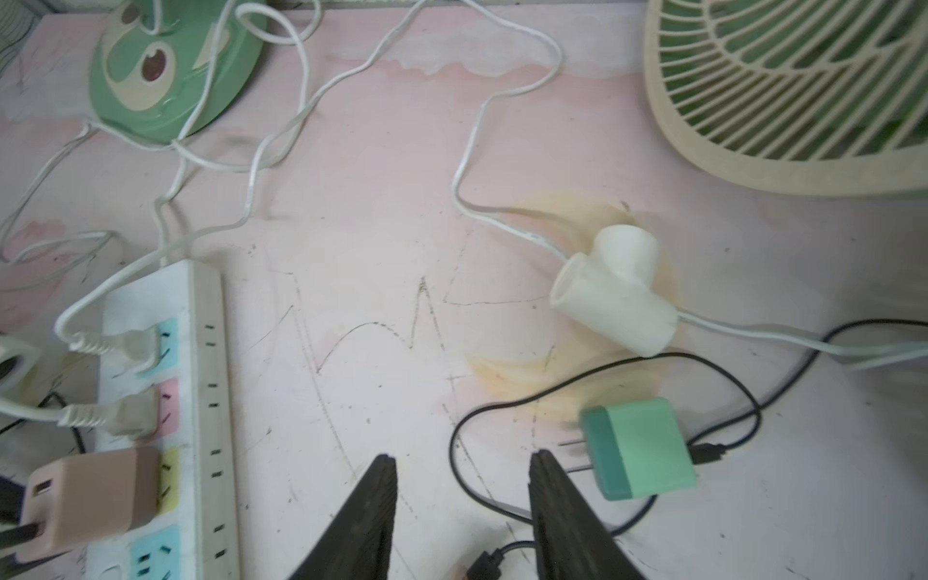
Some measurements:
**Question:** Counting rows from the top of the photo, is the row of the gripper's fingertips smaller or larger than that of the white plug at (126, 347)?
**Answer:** Larger.

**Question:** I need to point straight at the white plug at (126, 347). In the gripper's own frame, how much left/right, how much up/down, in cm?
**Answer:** Left 22 centimetres, down 4 centimetres.

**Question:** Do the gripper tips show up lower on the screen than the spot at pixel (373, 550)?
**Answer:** No.

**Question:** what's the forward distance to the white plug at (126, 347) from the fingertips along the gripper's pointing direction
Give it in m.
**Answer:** 0.11 metres.

